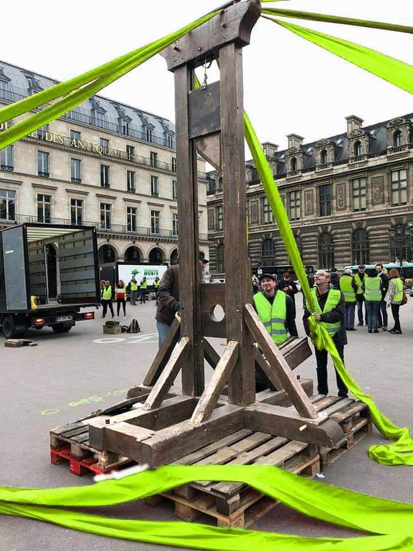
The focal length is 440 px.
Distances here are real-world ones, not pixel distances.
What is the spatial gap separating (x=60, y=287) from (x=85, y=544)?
46.8ft

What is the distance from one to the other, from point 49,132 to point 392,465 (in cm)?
4250

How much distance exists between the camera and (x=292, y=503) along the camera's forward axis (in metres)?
3.09

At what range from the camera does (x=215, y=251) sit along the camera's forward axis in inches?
2297

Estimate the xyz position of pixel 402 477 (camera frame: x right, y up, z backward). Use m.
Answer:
(1.69, -1.75, -3.83)

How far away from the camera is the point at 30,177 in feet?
128

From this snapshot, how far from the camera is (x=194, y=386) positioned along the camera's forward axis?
4602 millimetres

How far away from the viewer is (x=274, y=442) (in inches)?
152

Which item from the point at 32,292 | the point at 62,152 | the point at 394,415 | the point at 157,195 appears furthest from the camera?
the point at 157,195

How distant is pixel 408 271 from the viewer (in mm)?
36250

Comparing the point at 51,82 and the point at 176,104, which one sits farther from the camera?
the point at 51,82

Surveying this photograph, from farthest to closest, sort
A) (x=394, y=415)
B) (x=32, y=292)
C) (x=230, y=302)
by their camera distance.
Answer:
(x=32, y=292) > (x=394, y=415) > (x=230, y=302)

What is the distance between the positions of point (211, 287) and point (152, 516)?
2.11 meters

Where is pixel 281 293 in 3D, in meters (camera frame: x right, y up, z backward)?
(1.03, -0.25, -6.11)

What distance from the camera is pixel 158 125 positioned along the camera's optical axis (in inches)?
2082

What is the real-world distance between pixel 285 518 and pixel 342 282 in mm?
11342

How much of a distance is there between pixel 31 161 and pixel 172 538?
41.1 m

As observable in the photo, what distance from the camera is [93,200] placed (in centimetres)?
4350

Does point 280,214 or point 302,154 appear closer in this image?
point 280,214

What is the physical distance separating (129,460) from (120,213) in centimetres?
4307

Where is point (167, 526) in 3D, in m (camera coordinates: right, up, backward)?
(-0.27, -1.73, -3.07)

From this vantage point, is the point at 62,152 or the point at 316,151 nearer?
the point at 62,152

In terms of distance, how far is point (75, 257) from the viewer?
15.2 metres
